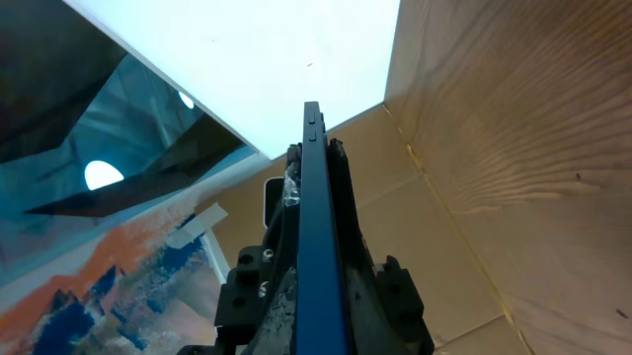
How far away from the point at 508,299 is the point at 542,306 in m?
0.160

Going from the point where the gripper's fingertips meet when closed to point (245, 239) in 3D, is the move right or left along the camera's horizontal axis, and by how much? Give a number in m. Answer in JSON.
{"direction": "left", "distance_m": 0.183}

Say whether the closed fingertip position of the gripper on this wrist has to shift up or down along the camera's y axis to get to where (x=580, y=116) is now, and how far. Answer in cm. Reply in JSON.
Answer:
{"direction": "up", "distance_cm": 8.7}

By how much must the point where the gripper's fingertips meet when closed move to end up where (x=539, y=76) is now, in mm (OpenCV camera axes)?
(215, -129, 206)

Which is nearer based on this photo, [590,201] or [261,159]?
[590,201]

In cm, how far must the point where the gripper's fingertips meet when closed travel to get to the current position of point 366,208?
76.5

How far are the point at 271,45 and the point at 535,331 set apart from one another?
0.725 m

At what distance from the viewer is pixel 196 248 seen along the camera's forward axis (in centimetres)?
89.4

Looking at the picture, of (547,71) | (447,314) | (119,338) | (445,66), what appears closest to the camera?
(547,71)

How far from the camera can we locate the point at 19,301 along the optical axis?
952 mm

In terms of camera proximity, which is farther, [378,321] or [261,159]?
[261,159]

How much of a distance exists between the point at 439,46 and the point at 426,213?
47.3 cm

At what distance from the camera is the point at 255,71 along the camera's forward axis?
49.0 cm

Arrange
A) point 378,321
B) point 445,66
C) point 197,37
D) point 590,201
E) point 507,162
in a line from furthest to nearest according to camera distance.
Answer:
1. point 445,66
2. point 507,162
3. point 197,37
4. point 590,201
5. point 378,321

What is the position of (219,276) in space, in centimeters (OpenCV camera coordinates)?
(-25.2, 27.2, 86.3)

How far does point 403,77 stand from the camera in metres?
0.632

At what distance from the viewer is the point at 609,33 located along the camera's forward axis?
0.730 ft

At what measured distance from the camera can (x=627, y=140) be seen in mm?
250

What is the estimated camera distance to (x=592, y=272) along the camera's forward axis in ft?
1.220

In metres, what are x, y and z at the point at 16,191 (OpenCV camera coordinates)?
(-0.669, 0.036, 0.716)

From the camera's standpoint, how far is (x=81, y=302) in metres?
0.919

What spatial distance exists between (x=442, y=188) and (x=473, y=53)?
41.9 cm

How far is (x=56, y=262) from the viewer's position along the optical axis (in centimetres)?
96.1

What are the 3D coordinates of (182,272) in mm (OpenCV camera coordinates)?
(-364, 270, 889)

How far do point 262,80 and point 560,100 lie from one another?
0.395 m

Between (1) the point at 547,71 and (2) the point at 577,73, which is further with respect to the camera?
(1) the point at 547,71

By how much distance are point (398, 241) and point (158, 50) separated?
67.5 cm
